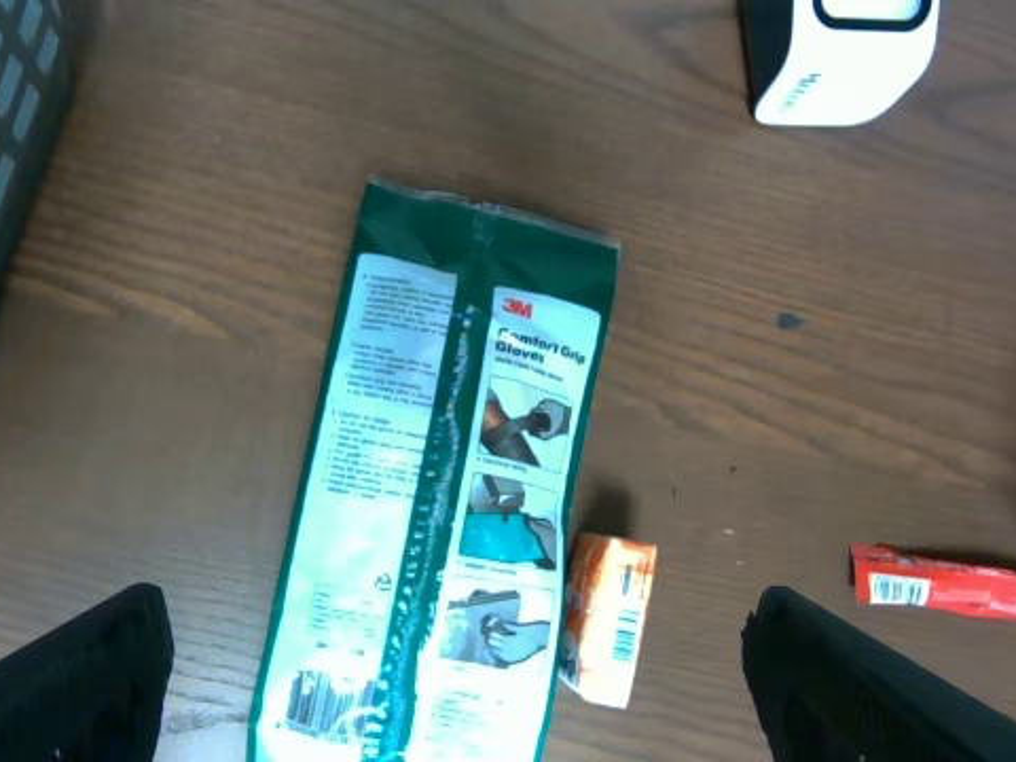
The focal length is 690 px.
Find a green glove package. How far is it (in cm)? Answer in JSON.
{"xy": [409, 663], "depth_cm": 31.1}
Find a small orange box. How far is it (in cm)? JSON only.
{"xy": [610, 581], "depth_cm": 32.1}
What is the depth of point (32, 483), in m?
0.343
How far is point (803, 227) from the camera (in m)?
0.423
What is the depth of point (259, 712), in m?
0.306
